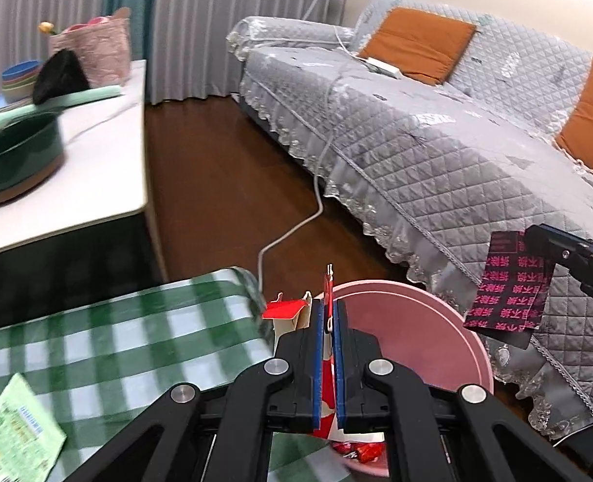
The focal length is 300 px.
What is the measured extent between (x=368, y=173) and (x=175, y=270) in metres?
0.555

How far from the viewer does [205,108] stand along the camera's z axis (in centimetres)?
173.5

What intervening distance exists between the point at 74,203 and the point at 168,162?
3.366 feet

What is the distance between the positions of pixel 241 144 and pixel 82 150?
3.533 ft

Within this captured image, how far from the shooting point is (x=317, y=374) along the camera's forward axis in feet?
0.254

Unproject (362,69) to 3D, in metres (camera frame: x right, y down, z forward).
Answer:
(0.240, -0.662, 1.001)

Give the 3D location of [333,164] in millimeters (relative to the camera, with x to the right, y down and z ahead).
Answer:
(108, -226, 861)

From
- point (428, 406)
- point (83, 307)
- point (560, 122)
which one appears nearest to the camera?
point (428, 406)

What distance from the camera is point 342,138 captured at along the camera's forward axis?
0.795m

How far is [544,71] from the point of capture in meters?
0.688

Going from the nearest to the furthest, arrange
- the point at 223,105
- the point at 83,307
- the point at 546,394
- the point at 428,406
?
the point at 428,406 → the point at 83,307 → the point at 546,394 → the point at 223,105

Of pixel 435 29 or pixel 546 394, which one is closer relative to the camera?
pixel 546 394

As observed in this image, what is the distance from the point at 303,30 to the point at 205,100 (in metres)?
0.856

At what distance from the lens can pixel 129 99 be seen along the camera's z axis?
49.1cm

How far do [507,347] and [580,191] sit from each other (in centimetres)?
36.6

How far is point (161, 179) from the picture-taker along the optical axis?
41.60 inches

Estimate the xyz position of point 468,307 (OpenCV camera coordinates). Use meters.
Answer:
(0.360, 0.145, 0.550)

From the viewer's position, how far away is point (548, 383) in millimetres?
378

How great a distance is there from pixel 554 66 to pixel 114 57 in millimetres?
1411

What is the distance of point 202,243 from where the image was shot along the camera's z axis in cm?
82.0

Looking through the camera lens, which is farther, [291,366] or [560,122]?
[560,122]

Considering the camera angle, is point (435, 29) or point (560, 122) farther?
point (435, 29)

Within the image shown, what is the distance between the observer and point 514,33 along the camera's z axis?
2.438 ft
